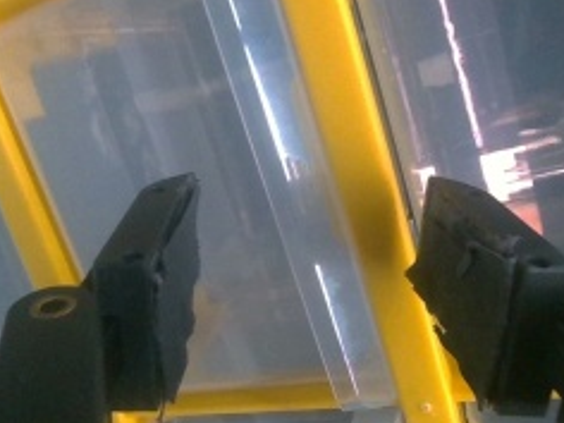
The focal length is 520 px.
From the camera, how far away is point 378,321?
0.121 m

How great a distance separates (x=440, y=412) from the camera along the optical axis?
125mm

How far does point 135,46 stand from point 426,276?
0.281 feet

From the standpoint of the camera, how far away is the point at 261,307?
140mm

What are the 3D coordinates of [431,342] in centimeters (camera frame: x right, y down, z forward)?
(3.4, 3.0, 12.0)

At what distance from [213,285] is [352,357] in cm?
4.1

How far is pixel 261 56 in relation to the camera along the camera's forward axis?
0.106 metres

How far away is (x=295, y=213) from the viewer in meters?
0.114

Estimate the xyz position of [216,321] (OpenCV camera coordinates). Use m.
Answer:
(-0.018, 0.030, 0.144)

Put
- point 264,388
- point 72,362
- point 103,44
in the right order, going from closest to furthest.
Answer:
point 72,362, point 103,44, point 264,388

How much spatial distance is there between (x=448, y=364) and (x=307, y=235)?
0.151 feet

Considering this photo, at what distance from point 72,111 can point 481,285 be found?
0.349ft

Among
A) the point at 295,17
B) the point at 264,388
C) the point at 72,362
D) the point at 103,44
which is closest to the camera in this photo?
the point at 72,362

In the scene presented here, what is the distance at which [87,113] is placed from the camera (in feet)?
0.432

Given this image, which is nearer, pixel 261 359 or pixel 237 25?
pixel 237 25

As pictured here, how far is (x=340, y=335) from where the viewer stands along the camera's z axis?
0.122 meters

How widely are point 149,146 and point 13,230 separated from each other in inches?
1.88

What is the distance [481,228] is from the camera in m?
0.080

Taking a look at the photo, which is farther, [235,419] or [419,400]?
[235,419]

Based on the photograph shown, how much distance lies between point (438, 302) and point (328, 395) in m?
0.060

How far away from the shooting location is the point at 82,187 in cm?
13.9

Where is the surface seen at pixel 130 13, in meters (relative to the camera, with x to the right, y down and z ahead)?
(-0.037, -0.048, 0.121)

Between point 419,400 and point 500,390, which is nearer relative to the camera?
point 500,390
